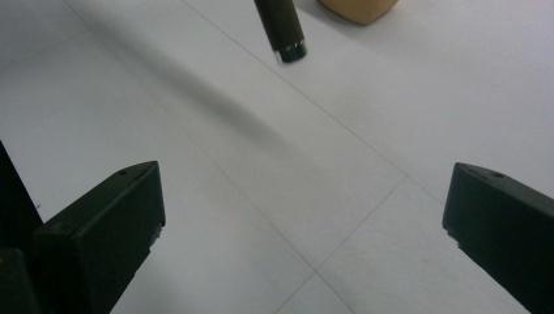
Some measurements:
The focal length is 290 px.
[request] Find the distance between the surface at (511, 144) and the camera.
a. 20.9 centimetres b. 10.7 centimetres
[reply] a. 20.9 centimetres
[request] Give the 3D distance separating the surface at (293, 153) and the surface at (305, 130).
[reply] 2.3 centimetres.
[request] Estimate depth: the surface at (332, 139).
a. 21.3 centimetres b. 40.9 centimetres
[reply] a. 21.3 centimetres
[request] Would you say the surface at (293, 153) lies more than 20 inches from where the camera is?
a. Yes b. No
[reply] b. No
